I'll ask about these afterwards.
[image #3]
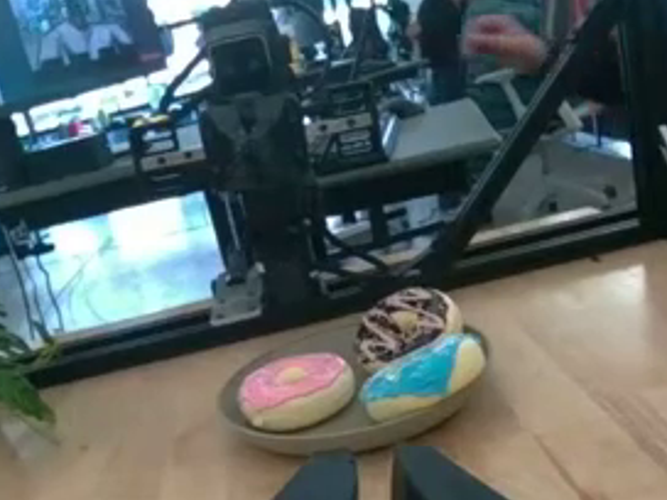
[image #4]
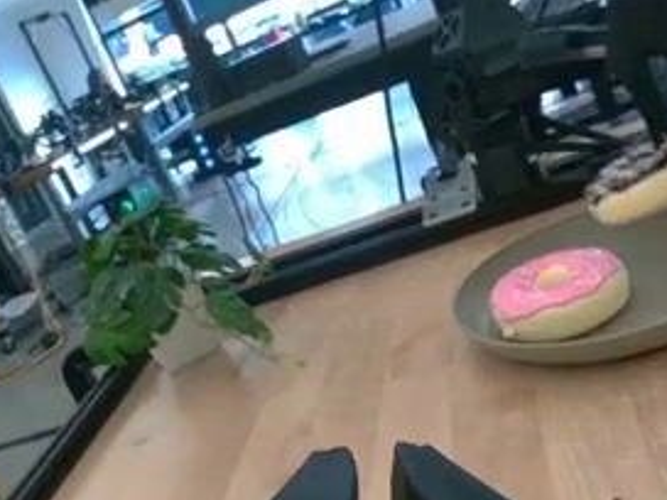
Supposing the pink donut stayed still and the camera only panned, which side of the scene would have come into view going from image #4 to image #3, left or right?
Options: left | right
right
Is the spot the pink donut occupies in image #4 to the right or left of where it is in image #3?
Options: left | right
right
